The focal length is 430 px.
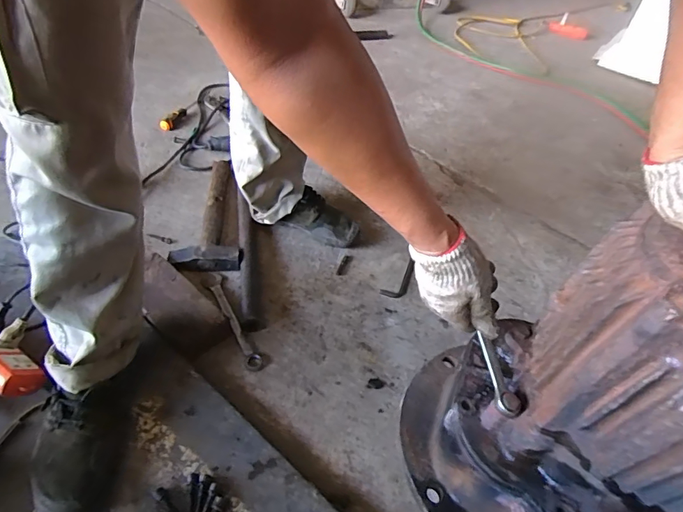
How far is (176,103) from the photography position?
1.265 meters

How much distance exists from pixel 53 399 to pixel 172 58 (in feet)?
3.414

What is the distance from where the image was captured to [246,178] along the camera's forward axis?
793 millimetres

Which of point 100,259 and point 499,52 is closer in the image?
point 100,259

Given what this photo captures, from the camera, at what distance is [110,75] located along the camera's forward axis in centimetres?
39.0

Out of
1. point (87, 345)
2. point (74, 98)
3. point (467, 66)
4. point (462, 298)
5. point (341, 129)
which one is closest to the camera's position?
point (341, 129)

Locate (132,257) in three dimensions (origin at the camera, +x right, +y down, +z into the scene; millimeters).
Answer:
(-263, 2, 530)

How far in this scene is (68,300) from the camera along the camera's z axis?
0.501 meters

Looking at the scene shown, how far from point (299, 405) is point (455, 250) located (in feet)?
1.328

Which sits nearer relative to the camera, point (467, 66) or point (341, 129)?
point (341, 129)

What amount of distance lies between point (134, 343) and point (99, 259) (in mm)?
169

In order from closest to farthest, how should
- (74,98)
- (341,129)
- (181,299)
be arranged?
1. (341,129)
2. (74,98)
3. (181,299)

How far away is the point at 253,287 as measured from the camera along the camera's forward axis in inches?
31.39

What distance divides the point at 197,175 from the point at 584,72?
161.4 centimetres

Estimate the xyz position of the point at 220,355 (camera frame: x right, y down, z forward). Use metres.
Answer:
(-0.203, 0.166, 0.714)

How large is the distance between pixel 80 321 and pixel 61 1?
1.121 ft

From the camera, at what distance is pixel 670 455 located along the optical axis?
1.055 ft

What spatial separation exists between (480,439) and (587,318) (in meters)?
0.181

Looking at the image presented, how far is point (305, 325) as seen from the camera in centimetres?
79.1

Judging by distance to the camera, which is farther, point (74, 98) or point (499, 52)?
point (499, 52)

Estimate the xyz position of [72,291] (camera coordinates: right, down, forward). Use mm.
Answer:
(-322, 43, 499)

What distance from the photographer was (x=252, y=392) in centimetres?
69.9

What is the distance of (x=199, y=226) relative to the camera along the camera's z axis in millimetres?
917
